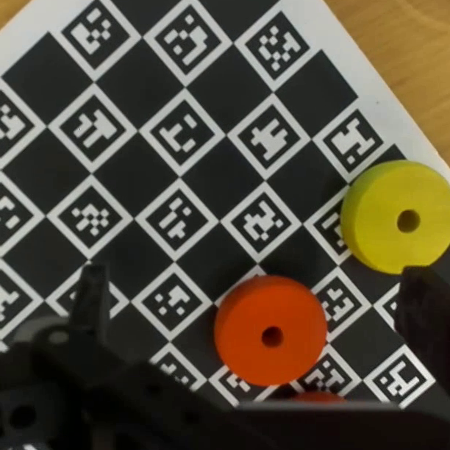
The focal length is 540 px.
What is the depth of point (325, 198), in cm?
17.9
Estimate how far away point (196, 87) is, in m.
0.168
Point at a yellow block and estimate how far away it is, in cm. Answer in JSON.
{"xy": [399, 215], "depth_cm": 17.8}
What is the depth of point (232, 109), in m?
0.171
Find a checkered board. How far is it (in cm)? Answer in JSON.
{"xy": [48, 162], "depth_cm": 16.9}
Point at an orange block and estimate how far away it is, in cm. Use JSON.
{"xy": [270, 331], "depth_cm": 18.2}
